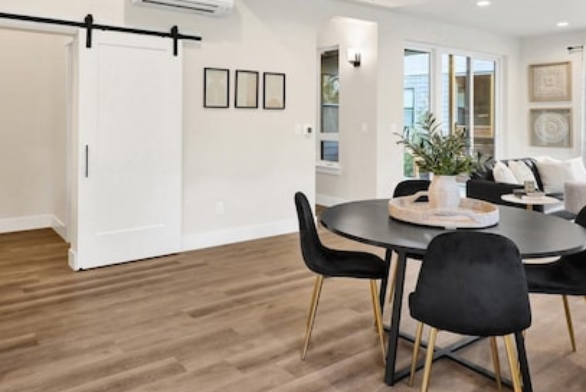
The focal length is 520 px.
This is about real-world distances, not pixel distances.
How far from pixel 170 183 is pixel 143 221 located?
0.42 m

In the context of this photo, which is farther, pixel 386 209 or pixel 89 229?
pixel 89 229

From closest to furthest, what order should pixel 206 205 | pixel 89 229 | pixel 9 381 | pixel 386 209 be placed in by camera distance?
pixel 9 381 < pixel 386 209 < pixel 89 229 < pixel 206 205

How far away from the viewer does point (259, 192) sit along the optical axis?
539cm

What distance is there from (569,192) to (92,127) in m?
3.85

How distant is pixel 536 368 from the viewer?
2650 millimetres

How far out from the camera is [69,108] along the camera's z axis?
482 cm

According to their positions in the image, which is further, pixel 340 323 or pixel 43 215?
pixel 43 215

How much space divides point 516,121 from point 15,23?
763 centimetres

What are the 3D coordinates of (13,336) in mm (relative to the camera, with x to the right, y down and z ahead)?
(-1593, 798, 2890)

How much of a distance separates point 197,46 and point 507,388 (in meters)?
3.75

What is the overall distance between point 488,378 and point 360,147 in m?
4.69

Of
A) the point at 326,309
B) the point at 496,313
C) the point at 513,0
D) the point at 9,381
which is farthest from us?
the point at 513,0

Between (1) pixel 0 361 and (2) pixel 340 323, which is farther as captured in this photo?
(2) pixel 340 323

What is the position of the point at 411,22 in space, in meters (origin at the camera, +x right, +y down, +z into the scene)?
(1.57, -2.32, 6.88)

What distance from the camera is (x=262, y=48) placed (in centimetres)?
521

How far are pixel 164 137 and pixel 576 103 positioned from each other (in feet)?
21.7

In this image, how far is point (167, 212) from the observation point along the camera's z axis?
4672mm

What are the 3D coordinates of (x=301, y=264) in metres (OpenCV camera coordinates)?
(0.07, 0.59, 4.48)

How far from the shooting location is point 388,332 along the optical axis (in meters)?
2.99

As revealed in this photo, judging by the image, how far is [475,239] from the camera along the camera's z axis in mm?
1863

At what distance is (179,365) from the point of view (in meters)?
2.59

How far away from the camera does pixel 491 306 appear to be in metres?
1.89
